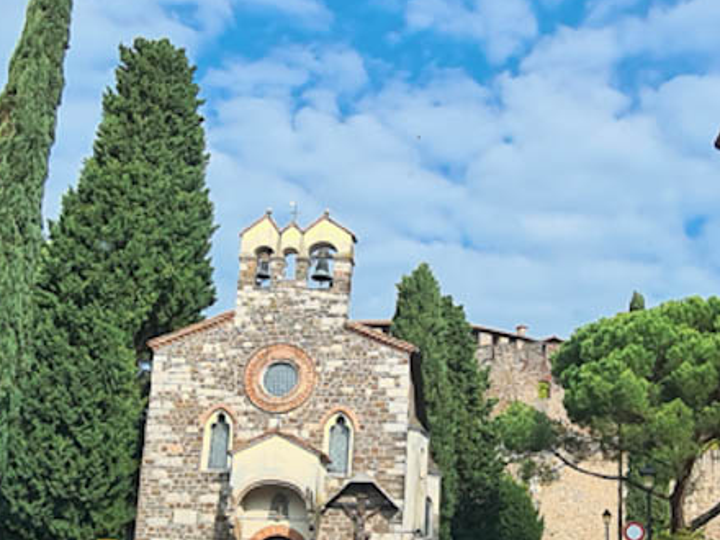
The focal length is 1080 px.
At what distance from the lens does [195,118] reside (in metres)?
33.3

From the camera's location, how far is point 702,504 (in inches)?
2502

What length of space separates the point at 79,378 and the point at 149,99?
9301mm

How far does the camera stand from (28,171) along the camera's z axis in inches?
1044

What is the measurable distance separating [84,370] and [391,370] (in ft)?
27.0

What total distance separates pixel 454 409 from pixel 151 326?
12.6 meters

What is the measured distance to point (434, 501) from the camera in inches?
1346

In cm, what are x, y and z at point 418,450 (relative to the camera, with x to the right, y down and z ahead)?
(168, 529, 3135)

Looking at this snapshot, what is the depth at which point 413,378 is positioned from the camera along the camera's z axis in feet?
103

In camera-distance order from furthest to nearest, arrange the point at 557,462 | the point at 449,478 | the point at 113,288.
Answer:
the point at 557,462 > the point at 449,478 > the point at 113,288

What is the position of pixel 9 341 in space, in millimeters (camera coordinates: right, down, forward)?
(-8334, 1692, 25315)

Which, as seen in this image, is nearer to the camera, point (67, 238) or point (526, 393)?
point (67, 238)

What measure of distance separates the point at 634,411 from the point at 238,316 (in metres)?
11.3

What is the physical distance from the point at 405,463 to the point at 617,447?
680 centimetres

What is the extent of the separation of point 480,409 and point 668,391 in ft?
36.8

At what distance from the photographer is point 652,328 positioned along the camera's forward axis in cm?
3085

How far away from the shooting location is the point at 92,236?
30.1 metres

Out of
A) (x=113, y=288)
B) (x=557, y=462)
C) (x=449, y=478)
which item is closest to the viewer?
(x=113, y=288)

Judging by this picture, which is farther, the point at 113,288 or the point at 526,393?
the point at 526,393

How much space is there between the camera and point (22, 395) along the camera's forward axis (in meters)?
27.3

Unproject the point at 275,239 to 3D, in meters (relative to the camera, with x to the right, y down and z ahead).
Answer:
(-2.40, -0.85, 30.52)

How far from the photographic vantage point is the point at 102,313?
29009mm

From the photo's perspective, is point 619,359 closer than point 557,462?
Yes
